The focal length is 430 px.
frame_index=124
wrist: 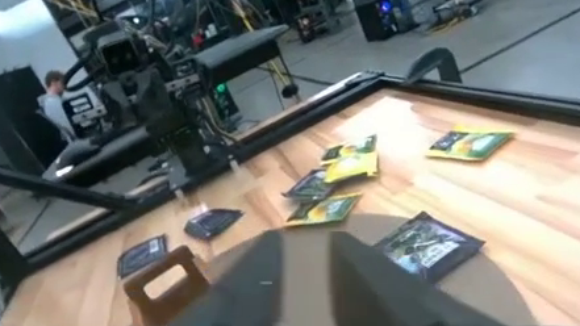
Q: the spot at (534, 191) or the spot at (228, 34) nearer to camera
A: The spot at (534, 191).
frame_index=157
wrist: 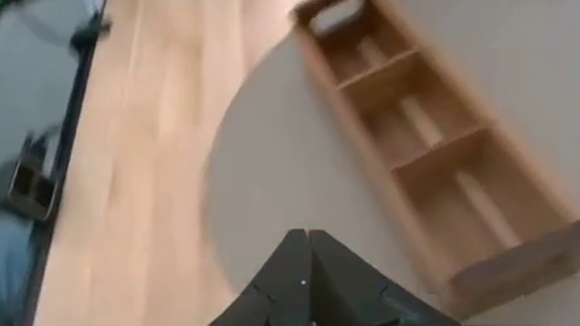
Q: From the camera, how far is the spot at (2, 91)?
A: 214.1 centimetres.
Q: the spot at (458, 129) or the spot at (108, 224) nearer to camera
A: The spot at (458, 129).
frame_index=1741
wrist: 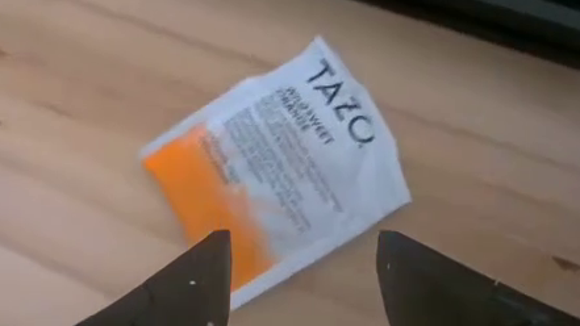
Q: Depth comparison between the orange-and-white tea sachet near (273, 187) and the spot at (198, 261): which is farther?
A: The orange-and-white tea sachet near (273, 187).
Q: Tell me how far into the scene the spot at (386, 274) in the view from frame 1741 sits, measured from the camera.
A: 10.1 centimetres.
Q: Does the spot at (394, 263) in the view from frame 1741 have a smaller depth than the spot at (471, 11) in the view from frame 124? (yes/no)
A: Yes.
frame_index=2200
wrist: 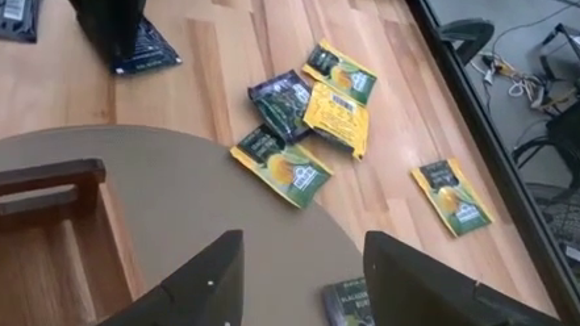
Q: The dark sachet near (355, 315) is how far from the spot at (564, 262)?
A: 24.1 centimetres.
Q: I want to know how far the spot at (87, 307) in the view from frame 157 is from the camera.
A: 32.0 centimetres.
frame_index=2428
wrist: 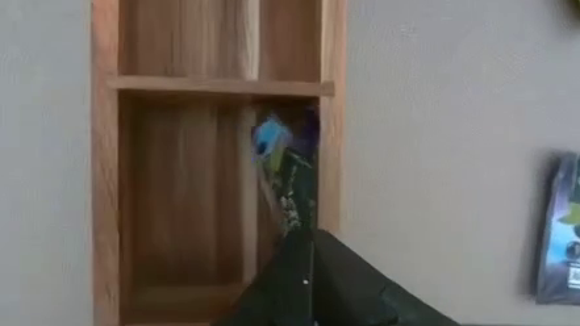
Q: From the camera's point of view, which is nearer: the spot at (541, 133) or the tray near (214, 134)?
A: The tray near (214, 134).
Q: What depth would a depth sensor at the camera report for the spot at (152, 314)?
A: 14.0 centimetres.
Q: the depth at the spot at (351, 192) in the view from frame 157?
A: 30.6 centimetres.
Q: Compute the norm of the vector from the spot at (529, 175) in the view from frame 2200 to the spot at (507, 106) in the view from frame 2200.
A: 50.0 centimetres.
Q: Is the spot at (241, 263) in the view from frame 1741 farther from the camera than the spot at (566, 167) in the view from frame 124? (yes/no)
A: No.
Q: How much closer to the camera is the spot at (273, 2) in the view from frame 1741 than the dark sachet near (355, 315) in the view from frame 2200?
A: 14.5 centimetres.
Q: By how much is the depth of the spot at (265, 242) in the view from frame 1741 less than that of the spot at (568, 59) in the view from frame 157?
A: 16.9 centimetres.
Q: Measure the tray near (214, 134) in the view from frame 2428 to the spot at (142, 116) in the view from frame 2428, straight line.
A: 2.8 centimetres.
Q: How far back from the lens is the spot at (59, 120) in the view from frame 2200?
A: 30.0 centimetres.
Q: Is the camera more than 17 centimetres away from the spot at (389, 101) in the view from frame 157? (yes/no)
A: Yes.
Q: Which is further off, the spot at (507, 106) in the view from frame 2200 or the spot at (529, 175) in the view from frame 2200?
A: The spot at (507, 106) in the view from frame 2200.
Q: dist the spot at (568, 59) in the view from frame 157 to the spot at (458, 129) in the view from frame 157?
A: 10.2 centimetres.
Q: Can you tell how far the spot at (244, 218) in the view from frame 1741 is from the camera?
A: 14.6 centimetres.
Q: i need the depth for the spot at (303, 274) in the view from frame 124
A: 40.1 centimetres.
